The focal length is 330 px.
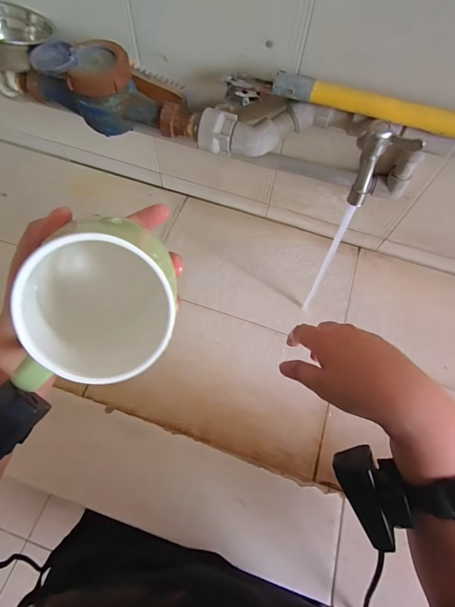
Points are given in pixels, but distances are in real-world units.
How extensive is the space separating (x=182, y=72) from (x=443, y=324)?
0.643 metres

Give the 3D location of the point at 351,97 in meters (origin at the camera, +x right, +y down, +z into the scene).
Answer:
(0.158, -0.264, 0.418)

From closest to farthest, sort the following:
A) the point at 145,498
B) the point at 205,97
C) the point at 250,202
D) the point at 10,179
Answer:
the point at 145,498 < the point at 205,97 < the point at 250,202 < the point at 10,179

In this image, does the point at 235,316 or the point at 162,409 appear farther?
the point at 235,316

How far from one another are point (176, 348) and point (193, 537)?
292 mm

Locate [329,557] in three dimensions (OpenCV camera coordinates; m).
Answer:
(0.110, 0.274, 0.353)

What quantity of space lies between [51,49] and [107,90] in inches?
3.87

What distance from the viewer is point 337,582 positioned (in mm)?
342

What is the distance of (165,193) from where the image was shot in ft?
2.452

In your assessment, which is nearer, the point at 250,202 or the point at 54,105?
the point at 54,105

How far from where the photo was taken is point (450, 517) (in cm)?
22.3

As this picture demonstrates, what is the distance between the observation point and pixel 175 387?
1.837 feet

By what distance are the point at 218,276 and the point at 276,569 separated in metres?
0.466

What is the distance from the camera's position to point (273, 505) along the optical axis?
37.1cm

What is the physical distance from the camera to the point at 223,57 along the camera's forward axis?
471 millimetres

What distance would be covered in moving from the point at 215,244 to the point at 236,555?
20.69 inches

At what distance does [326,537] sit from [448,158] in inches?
21.18

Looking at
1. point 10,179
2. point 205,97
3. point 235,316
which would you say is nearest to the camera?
point 205,97

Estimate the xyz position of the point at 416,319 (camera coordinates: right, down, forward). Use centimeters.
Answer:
(36.6, 3.1, 63.4)

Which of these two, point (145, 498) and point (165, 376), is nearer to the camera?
point (145, 498)

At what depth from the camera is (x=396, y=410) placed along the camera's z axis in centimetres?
22.6

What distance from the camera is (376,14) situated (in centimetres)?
42.8

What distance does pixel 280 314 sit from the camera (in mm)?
635
